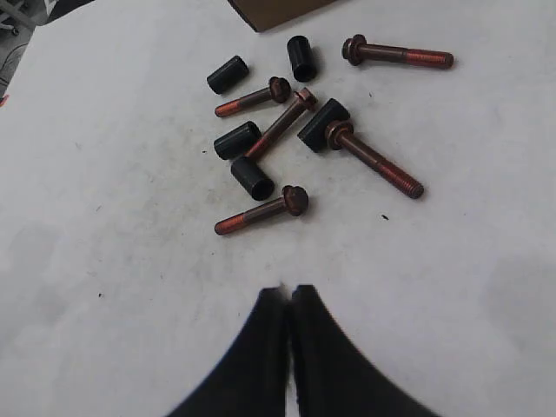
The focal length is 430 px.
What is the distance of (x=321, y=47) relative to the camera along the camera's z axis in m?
0.331

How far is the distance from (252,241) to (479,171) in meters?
0.145

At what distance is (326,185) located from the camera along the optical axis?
0.272m

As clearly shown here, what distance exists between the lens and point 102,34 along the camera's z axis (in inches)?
22.78

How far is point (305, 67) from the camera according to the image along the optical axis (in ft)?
1.046

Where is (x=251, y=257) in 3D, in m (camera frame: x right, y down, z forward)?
(-0.020, 0.044, 0.280)

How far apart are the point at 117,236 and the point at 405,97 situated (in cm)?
26.0

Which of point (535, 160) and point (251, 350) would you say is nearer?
point (251, 350)

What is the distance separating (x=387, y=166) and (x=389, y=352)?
0.099 meters

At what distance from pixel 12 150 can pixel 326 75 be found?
0.466 meters

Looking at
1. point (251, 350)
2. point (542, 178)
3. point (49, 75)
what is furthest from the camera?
point (49, 75)

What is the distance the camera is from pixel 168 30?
483 millimetres

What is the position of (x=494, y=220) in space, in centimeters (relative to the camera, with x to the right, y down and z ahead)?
(10.2, 1.5, 20.6)

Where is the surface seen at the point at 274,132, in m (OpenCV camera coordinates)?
(-0.006, -0.042, 0.309)

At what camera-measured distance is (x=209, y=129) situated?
0.365 metres

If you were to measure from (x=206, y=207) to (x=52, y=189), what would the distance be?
0.783 ft

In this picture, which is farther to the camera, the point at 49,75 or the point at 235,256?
the point at 49,75

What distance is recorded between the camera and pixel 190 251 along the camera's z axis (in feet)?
1.027

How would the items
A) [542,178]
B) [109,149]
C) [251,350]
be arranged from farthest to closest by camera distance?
[109,149] > [542,178] > [251,350]

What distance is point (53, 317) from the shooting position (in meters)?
0.367

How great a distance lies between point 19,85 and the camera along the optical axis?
662mm

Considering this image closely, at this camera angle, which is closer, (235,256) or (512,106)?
(512,106)

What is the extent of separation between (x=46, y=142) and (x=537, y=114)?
20.47 inches
